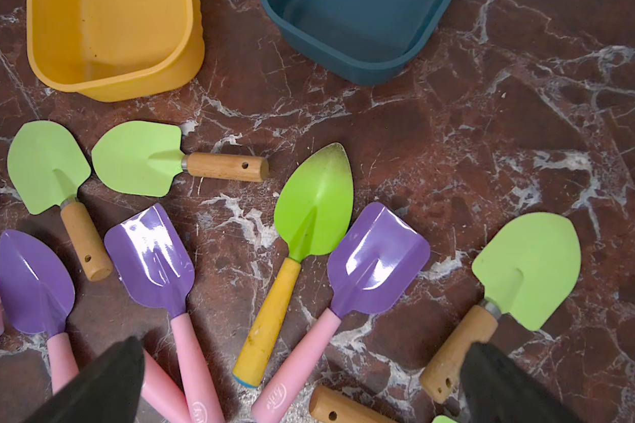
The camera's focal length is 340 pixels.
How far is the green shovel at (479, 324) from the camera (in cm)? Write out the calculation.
Physical span ≈ 19.3 cm
Edge pixels: (424, 389), (569, 221)
Span in pixels = sqrt((569 - 424)^2 + (389 - 221)^2) = 222 px
Depth = focal length * physical span / span in pixels = 340 * 19.3 / 222 = 29.6 cm
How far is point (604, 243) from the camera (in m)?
0.31
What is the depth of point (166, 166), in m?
0.36
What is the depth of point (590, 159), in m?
0.33
